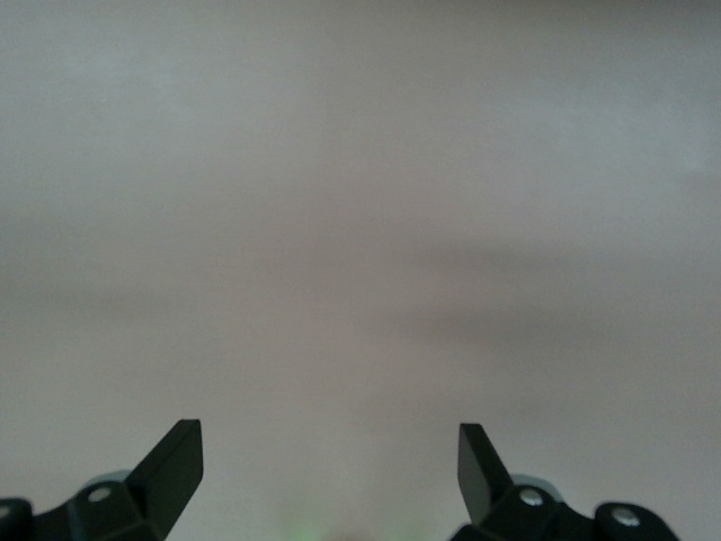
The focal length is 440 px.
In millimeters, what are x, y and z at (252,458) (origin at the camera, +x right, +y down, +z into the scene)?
(-164, 276, 645)

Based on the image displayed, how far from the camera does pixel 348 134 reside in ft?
1.75

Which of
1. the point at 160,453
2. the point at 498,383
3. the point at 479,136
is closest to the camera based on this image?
the point at 160,453

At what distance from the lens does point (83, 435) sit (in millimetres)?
624

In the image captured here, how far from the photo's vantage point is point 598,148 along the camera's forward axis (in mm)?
549

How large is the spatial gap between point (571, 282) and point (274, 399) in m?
0.45

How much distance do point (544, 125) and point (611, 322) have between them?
0.960ft

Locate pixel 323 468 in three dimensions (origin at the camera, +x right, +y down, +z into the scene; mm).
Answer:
(-59, 295, 654)

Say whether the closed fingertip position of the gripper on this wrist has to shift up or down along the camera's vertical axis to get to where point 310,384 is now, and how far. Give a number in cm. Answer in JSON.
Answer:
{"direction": "down", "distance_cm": 10.0}

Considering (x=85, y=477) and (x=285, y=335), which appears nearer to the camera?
(x=285, y=335)

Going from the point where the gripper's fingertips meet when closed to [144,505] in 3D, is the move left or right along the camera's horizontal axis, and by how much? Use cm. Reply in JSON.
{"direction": "left", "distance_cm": 4.6}

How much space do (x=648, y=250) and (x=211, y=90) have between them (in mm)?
601

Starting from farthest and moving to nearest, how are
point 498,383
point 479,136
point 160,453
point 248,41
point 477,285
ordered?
point 498,383
point 477,285
point 479,136
point 248,41
point 160,453

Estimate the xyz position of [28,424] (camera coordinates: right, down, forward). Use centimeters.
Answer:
(-47.7, 21.7, 61.6)

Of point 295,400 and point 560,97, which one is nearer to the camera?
point 560,97

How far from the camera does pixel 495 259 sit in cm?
58.1

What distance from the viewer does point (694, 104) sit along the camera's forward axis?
1.771 feet

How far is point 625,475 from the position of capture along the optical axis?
682mm

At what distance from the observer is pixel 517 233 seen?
573 millimetres

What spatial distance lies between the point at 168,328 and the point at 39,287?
17.0 cm

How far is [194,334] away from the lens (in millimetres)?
591

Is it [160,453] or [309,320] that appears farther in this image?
[309,320]

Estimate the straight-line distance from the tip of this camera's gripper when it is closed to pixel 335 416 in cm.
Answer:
49.2

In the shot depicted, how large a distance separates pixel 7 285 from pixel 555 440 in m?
0.80

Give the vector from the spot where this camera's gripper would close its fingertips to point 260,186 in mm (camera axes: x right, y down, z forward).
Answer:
(-117, -167, 380)

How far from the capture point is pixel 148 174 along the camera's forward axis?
21.03 inches

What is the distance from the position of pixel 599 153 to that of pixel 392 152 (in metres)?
0.27
